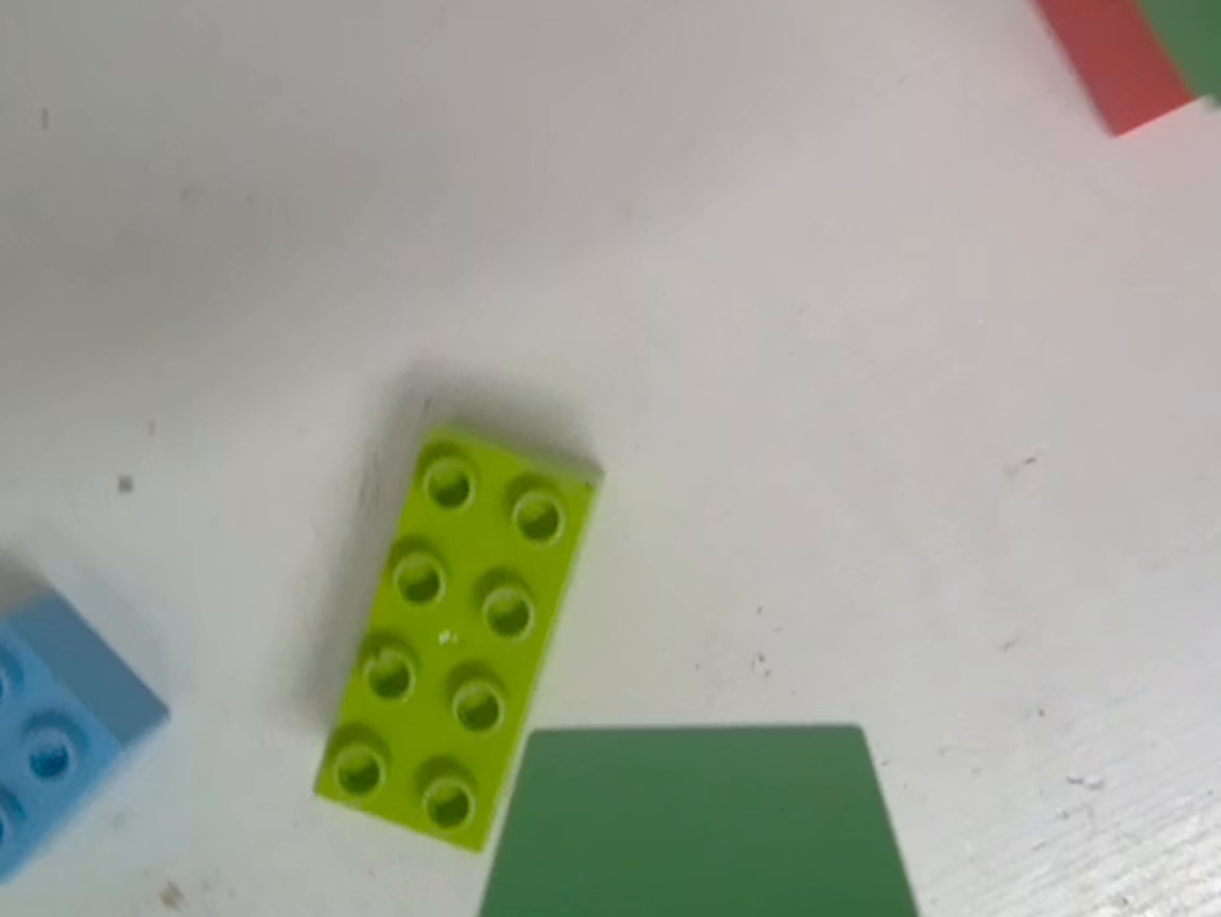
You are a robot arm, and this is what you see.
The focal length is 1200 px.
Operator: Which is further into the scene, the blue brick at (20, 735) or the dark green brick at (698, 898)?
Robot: blue brick
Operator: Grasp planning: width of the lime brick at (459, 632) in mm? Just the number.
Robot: 31
